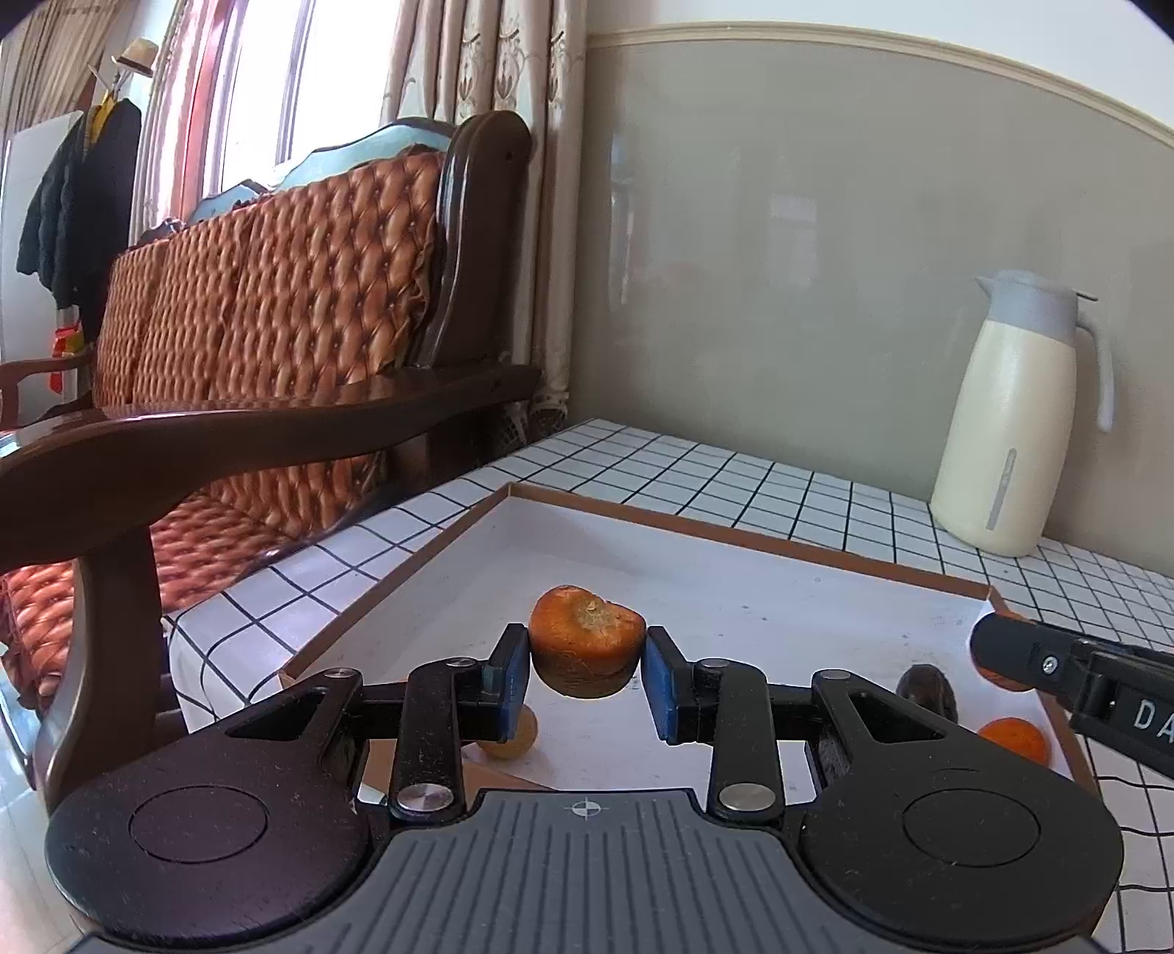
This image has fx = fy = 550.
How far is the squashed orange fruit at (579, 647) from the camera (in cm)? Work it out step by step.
Physical span ≈ 2.8 cm
Edges: (560, 693), (601, 599)
Apparent span = √((601 − 560)² + (693 − 599)²) = 103 px
Depth = focal length × physical span / apparent span = 550 × 2.8 / 103 = 15.0 cm
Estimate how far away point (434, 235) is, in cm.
56.8
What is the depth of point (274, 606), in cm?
28.5
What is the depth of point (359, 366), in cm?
60.0
